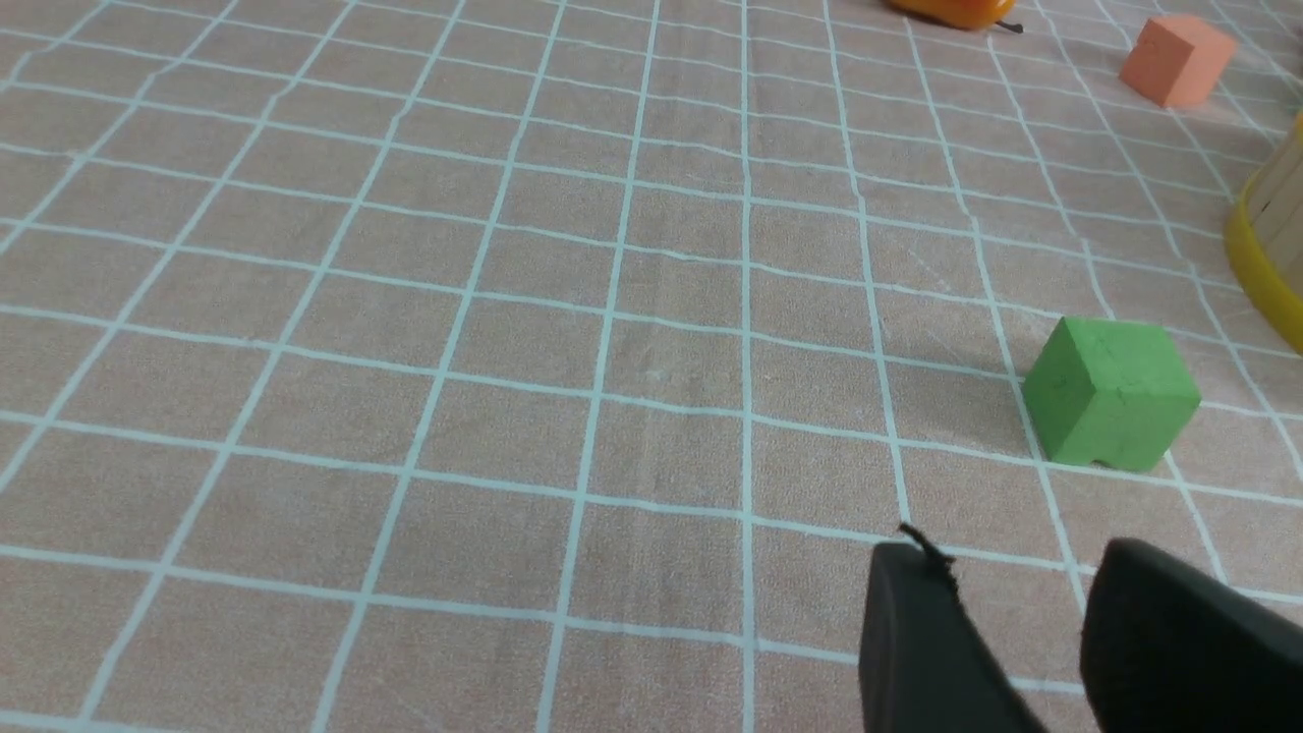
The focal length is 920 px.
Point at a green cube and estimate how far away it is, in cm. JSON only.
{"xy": [1110, 392], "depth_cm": 29.1}
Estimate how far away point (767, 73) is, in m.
0.508
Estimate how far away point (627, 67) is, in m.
0.487
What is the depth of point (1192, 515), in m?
0.309
